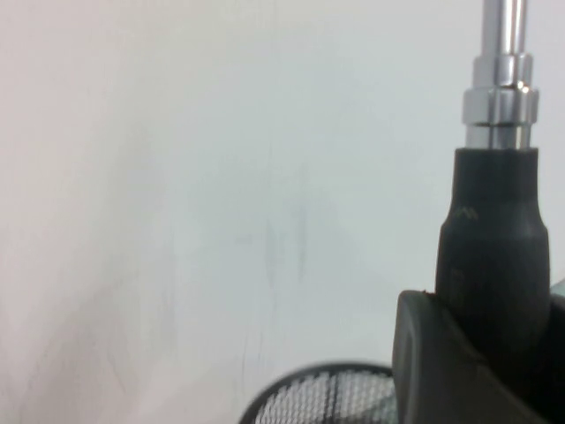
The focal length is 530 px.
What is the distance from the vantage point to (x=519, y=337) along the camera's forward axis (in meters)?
0.100

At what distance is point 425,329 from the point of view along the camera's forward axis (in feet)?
0.299

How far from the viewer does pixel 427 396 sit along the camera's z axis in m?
0.070

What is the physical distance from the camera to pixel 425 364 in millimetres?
79

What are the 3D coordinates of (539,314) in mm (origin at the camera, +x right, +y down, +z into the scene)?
(51, 18, 105)

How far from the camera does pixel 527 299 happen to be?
0.099 metres

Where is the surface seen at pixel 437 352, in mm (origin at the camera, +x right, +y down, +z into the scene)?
(24, 20, 83)

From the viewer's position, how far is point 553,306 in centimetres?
10.6

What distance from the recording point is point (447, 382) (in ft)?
0.241

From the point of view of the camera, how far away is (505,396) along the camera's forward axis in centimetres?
7.0

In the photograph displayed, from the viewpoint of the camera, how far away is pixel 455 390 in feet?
0.233
